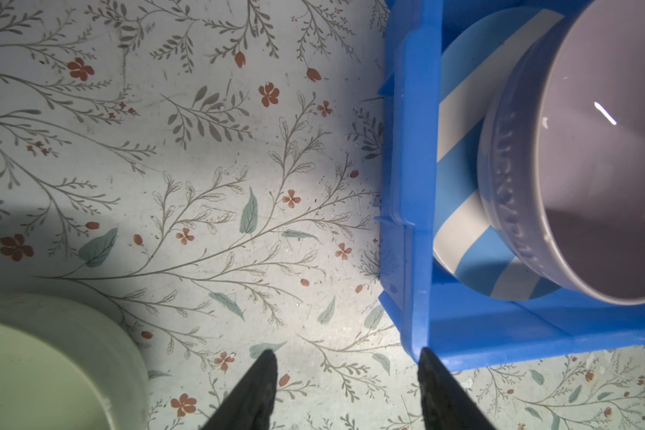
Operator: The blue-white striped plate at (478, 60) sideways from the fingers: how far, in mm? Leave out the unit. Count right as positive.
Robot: +99
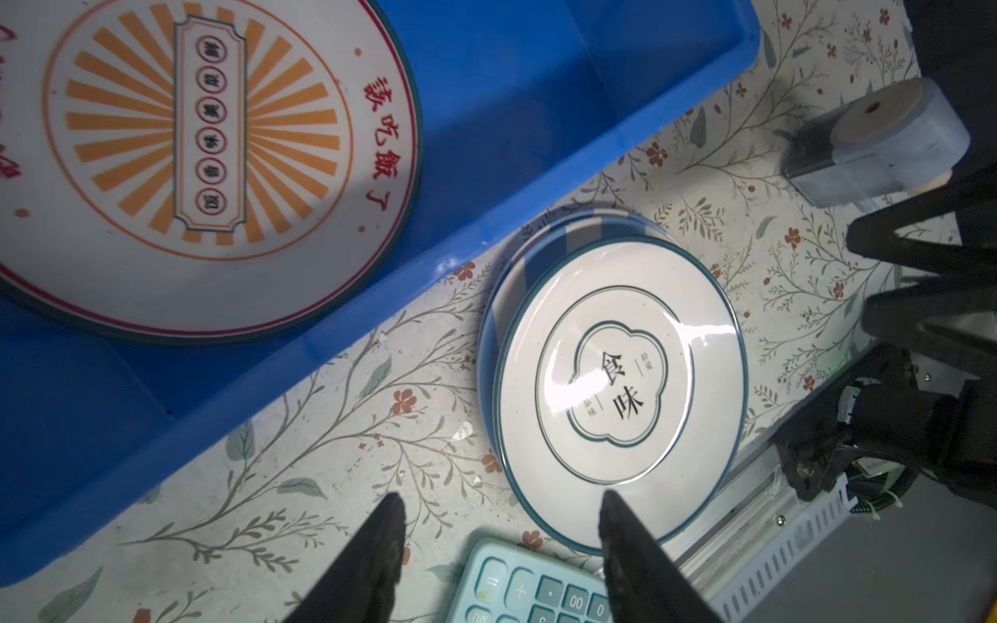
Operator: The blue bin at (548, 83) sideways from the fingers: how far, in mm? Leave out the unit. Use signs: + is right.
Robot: +39
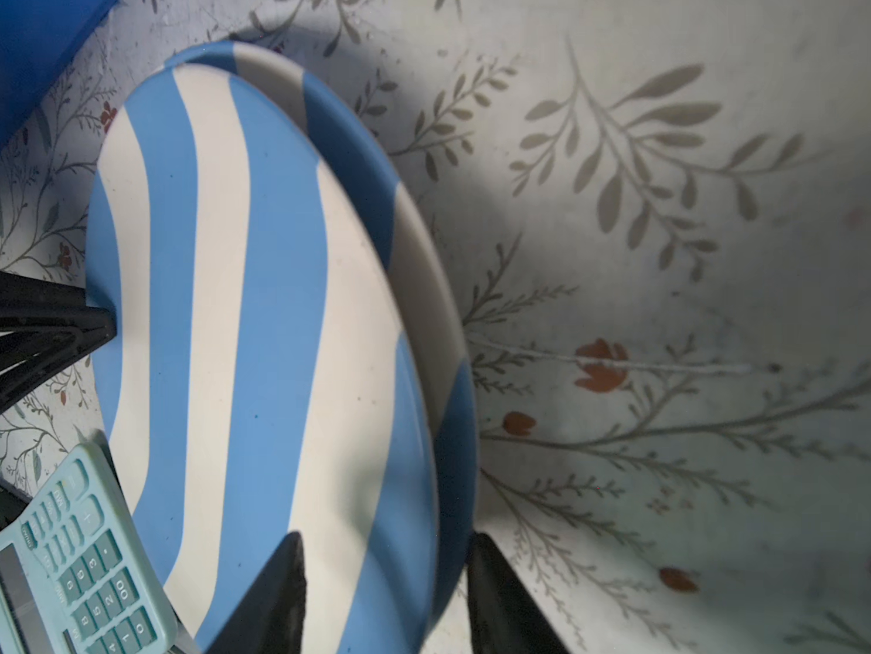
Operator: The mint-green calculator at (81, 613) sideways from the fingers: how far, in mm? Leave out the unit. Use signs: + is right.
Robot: -182
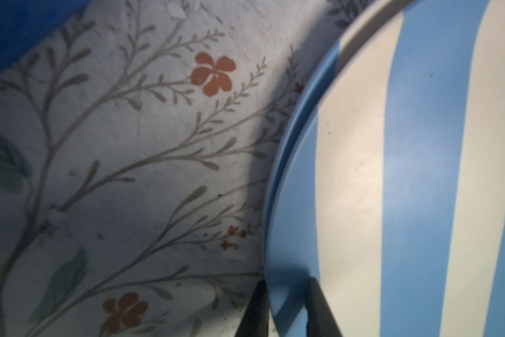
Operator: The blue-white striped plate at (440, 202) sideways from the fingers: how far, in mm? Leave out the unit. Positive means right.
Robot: +68
